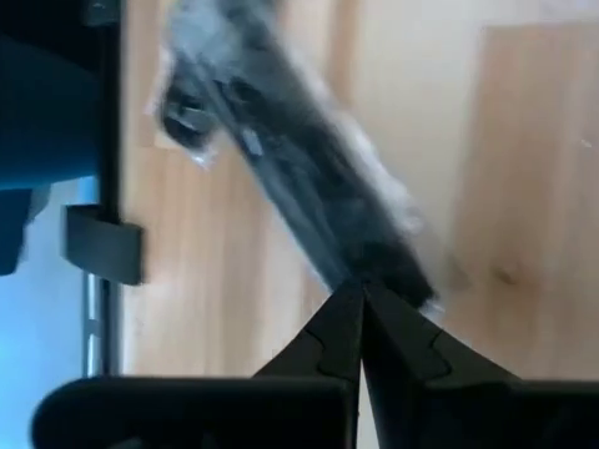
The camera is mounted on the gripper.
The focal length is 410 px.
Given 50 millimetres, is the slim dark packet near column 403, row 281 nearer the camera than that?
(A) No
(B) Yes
A
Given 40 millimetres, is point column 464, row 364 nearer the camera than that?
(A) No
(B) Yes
A
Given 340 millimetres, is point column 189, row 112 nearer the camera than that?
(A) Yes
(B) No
A
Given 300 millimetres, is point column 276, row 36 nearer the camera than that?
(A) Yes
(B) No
A
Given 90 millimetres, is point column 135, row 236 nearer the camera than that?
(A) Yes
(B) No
B
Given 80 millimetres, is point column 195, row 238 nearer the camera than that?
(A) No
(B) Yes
A
